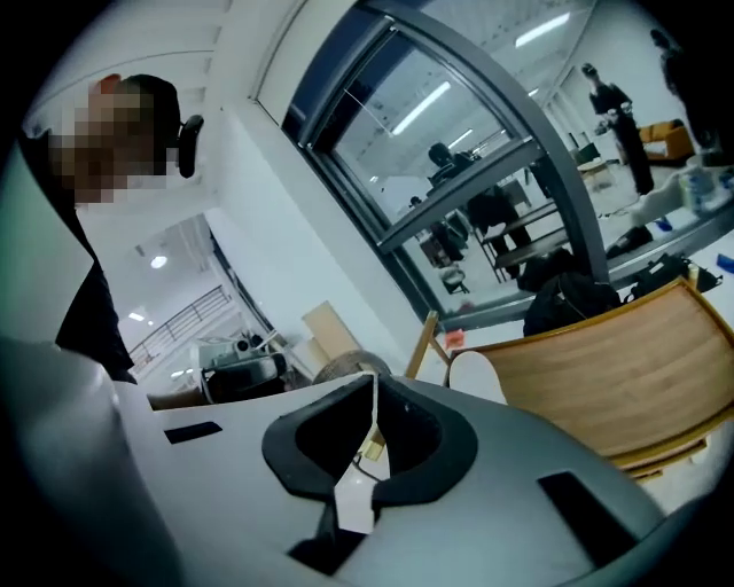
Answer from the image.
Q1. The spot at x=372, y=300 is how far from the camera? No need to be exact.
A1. Roughly 0.85 m

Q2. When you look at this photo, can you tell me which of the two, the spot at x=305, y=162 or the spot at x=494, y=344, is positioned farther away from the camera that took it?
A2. The spot at x=305, y=162

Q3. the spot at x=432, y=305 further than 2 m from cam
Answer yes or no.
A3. No

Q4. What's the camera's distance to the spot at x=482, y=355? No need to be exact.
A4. Roughly 0.38 m

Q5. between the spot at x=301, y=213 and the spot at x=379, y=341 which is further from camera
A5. The spot at x=379, y=341

